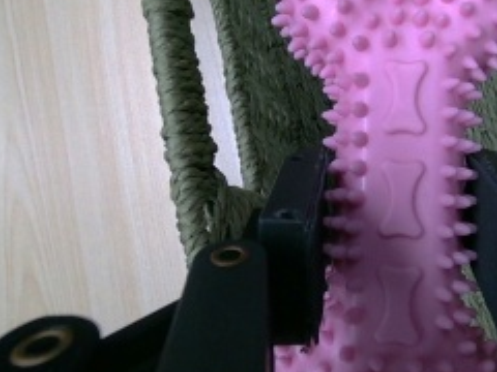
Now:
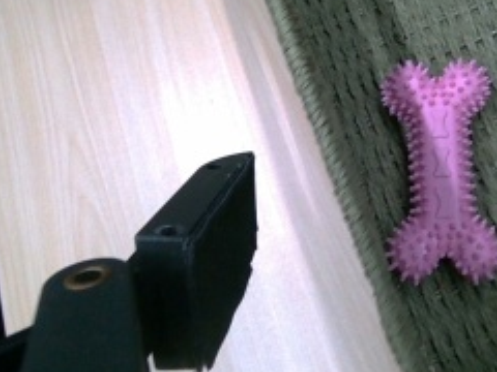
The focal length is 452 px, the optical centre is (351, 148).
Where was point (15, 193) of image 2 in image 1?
out of view
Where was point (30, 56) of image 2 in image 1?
out of view
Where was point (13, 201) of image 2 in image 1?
out of view
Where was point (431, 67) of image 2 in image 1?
hidden
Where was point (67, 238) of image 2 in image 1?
out of view
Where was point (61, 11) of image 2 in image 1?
out of view
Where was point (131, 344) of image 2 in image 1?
on the gripper
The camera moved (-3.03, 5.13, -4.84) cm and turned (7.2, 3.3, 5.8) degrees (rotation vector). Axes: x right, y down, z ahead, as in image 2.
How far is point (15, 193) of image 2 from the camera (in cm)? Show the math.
Same point in image 1: out of view, so can't triangulate
Estimated depth ≈ 30.2 cm
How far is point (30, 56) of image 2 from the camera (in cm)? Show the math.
Same point in image 1: out of view, so can't triangulate
Estimated depth ≈ 32.6 cm
